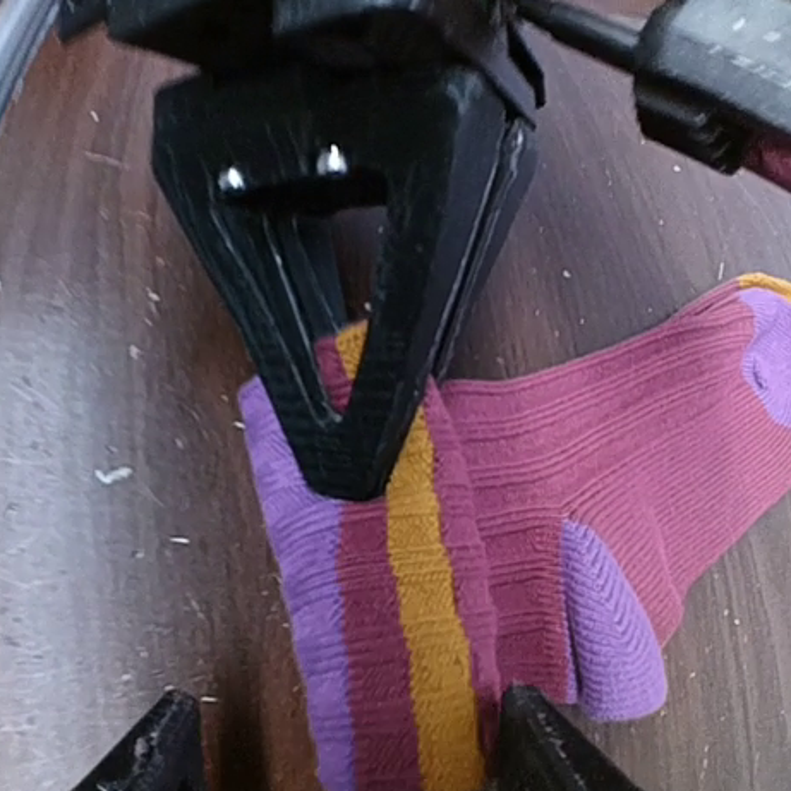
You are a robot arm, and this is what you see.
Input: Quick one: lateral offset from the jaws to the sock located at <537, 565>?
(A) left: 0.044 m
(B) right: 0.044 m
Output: B
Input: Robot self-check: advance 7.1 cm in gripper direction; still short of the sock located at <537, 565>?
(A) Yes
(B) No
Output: B
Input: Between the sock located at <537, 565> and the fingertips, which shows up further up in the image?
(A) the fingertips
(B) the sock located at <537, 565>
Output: B
